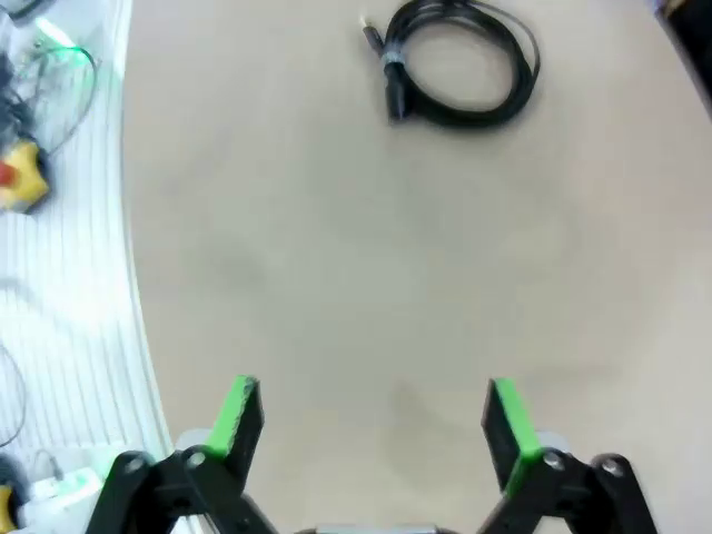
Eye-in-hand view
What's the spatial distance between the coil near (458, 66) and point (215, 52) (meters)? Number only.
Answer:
0.221
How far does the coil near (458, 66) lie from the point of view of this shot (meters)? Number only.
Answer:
0.305
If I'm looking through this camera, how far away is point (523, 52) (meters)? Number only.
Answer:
0.305
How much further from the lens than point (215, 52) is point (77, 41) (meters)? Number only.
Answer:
0.157
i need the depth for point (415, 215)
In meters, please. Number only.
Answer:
0.292
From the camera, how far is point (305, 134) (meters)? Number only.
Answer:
0.303
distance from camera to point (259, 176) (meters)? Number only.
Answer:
0.301
